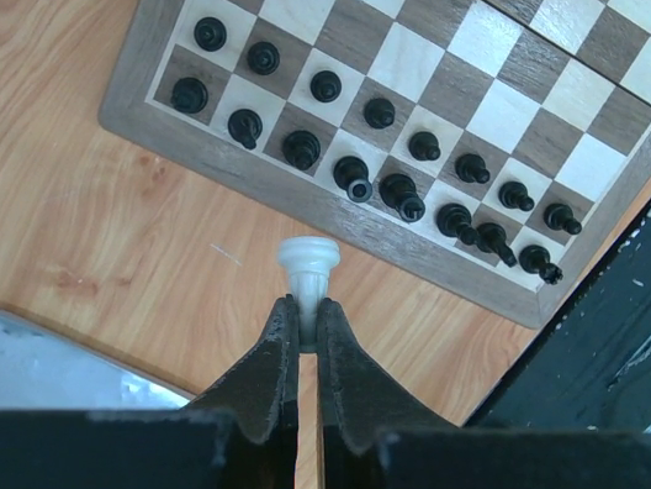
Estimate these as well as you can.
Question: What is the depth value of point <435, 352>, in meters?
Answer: 0.368 m

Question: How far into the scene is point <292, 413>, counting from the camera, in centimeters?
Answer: 7.4 cm

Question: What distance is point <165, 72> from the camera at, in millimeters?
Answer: 266 mm

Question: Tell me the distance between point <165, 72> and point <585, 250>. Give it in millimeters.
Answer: 258 mm

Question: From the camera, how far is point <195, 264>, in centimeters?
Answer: 33.0 cm

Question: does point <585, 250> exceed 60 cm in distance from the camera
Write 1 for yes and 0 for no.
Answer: 0

